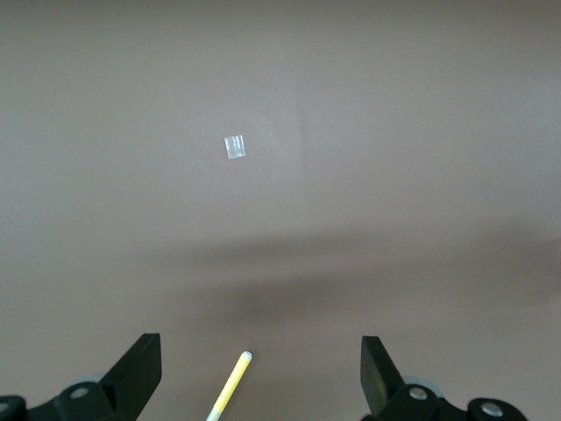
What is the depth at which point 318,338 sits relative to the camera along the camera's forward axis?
499 mm

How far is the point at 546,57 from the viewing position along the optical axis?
464 millimetres

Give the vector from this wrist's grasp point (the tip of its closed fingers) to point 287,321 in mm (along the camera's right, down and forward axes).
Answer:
(17, 94, 330)

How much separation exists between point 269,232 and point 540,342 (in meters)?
0.444

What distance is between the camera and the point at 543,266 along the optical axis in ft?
1.633

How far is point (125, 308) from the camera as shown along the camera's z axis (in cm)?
48.5

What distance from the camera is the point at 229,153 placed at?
46.6cm

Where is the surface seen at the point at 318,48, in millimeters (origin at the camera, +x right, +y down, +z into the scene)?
(48, -222, 454)

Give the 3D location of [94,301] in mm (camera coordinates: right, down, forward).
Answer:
(-270, 124, 482)

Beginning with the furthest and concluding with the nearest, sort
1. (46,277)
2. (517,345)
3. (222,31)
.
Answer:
1. (517,345)
2. (46,277)
3. (222,31)

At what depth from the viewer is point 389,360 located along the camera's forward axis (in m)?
0.124

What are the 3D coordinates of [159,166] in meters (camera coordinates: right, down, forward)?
(-0.169, -0.066, 0.464)

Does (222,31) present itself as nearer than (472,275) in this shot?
Yes

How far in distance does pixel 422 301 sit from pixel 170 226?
37.9 cm

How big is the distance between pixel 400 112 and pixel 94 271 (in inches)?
18.99

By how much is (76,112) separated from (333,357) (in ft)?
1.635

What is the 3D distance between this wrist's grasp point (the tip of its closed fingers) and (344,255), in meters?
0.337

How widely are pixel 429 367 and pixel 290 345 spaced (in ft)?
0.706

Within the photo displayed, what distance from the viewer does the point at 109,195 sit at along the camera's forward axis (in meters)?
0.466

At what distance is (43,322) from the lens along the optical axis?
1.586ft

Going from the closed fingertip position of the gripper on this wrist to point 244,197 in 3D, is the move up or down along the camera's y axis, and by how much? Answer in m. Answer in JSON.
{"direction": "up", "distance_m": 0.085}

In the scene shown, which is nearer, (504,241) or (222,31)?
(222,31)

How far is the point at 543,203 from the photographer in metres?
0.486

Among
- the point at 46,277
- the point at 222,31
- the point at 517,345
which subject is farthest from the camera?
the point at 517,345

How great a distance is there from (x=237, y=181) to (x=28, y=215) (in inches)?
11.51

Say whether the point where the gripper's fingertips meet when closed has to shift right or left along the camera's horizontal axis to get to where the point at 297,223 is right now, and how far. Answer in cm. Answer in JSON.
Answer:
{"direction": "right", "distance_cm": 3.1}

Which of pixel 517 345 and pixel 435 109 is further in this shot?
pixel 517 345
